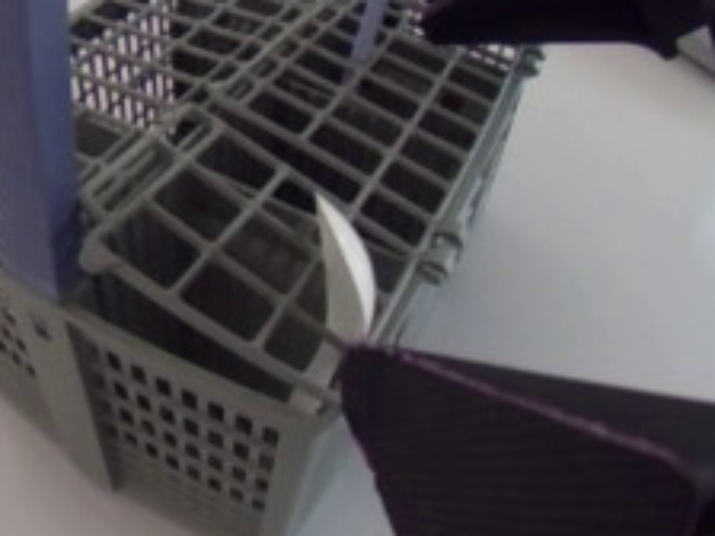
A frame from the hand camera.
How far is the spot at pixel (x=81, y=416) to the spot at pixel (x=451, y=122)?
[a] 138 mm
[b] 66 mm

a

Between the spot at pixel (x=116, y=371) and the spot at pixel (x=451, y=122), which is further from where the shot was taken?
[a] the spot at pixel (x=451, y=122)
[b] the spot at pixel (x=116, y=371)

a

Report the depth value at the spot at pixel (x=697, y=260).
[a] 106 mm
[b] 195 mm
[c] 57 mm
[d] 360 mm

d

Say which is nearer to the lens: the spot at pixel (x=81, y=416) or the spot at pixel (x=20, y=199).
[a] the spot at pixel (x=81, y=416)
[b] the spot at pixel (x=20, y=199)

b

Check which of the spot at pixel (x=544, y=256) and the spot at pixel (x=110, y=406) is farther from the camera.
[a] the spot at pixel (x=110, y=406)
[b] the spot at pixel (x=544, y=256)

b

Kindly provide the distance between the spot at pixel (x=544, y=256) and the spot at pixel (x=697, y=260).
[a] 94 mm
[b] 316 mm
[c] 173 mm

a

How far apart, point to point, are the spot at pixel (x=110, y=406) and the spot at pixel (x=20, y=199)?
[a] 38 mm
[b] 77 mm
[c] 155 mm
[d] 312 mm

b

